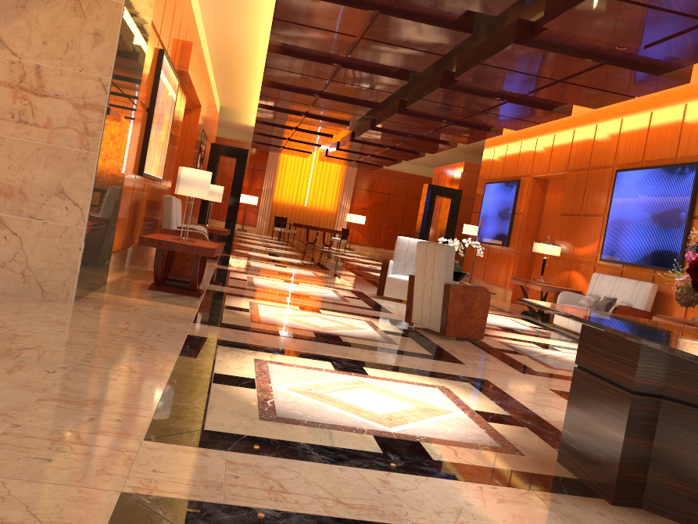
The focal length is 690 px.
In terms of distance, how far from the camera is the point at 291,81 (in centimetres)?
1197

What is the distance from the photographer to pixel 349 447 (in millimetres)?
3132

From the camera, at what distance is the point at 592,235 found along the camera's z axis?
1144 centimetres

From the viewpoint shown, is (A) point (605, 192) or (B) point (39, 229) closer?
(B) point (39, 229)

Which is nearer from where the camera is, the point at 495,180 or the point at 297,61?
the point at 297,61

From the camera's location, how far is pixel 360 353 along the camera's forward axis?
18.1 ft

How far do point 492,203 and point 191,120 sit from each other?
709 cm

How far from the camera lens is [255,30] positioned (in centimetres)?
1238

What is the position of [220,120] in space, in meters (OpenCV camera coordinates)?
(-5.04, -5.54, 26.78)

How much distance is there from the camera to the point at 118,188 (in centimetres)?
645

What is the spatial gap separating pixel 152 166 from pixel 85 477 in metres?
6.62

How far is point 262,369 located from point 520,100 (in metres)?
7.76

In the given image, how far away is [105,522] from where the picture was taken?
203 cm

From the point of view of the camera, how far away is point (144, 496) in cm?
226

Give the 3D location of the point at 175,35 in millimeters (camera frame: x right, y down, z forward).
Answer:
(-2251, -2936, 8843)

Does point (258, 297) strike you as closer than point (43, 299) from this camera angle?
No

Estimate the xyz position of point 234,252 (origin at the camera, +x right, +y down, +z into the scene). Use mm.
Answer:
(-2457, -211, 14756)

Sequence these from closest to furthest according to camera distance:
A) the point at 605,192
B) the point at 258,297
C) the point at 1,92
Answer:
the point at 1,92
the point at 258,297
the point at 605,192

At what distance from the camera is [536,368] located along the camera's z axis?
637cm

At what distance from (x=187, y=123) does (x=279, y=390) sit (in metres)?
10.1

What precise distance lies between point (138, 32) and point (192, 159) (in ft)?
23.6

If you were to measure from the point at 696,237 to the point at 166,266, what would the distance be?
6538mm

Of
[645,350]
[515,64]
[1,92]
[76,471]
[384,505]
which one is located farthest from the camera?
[515,64]
